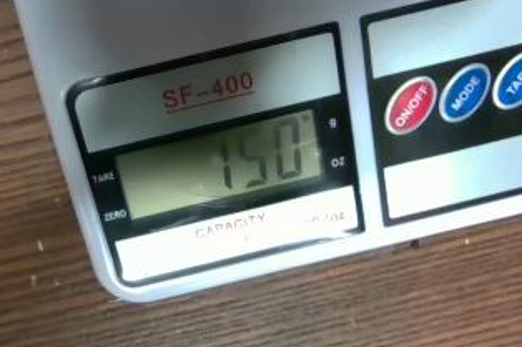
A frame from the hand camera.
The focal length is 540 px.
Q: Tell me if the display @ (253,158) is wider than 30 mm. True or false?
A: False
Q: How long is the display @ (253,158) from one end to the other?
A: 51 mm
